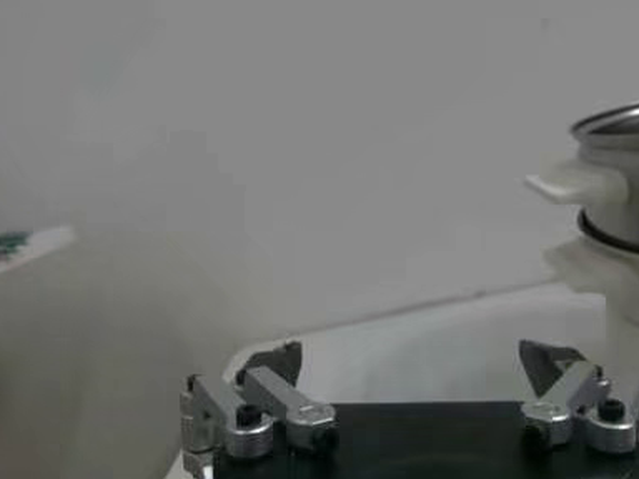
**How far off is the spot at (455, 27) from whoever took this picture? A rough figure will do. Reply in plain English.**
The z-distance from the camera to the spot at (455, 27) is 0.63 m.

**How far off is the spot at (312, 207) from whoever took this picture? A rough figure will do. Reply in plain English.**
The z-distance from the camera to the spot at (312, 207) is 0.70 m.

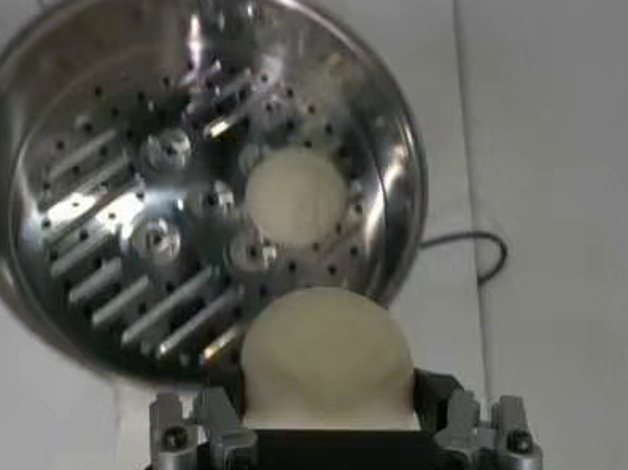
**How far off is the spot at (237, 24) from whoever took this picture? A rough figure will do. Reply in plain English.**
The z-distance from the camera to the spot at (237, 24) is 0.41 m.

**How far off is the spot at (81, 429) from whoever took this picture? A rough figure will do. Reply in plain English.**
The z-distance from the camera to the spot at (81, 429) is 0.46 m.

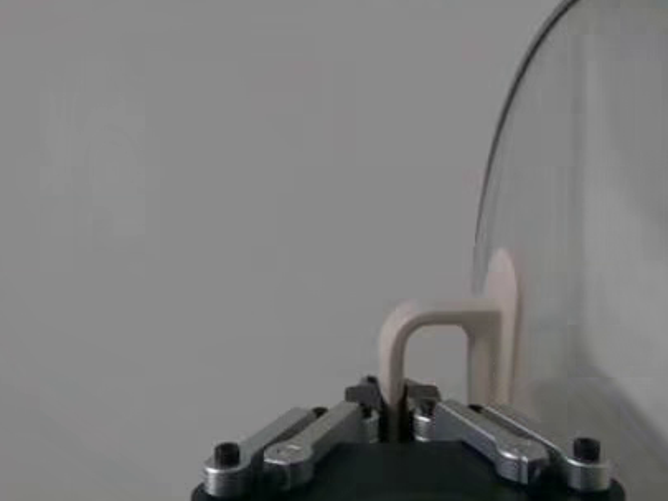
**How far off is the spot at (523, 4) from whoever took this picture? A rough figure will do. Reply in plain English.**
The z-distance from the camera to the spot at (523, 4) is 0.55 m.

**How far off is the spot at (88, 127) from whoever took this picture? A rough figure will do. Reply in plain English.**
The z-distance from the camera to the spot at (88, 127) is 0.59 m.

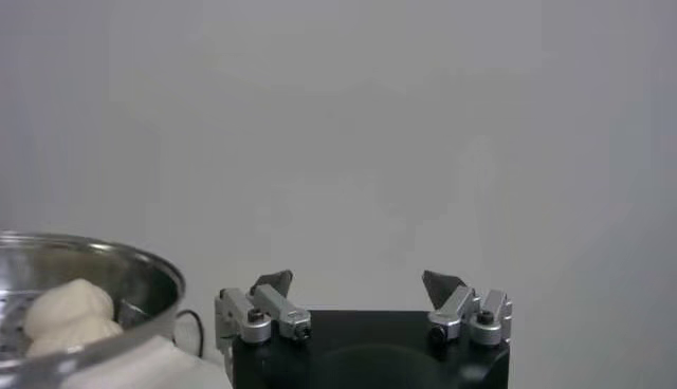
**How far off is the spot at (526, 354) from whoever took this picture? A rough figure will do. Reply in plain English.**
The z-distance from the camera to the spot at (526, 354) is 0.48 m.

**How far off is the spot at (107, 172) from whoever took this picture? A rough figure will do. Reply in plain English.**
The z-distance from the camera to the spot at (107, 172) is 0.70 m.

